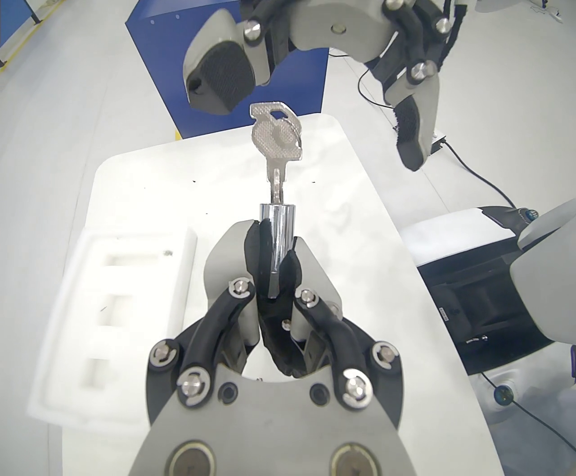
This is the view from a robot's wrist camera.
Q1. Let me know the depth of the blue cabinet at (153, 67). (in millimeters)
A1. Its depth is about 441 millimeters.

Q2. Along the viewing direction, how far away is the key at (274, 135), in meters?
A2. 0.109 meters from the camera.

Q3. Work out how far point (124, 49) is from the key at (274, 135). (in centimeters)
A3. About 310.9 centimeters apart.

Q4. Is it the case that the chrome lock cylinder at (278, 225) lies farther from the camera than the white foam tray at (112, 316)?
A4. No.

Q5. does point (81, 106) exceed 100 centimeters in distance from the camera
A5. Yes.

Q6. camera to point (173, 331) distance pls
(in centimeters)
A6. Roughly 31.4 centimeters from the viewpoint.

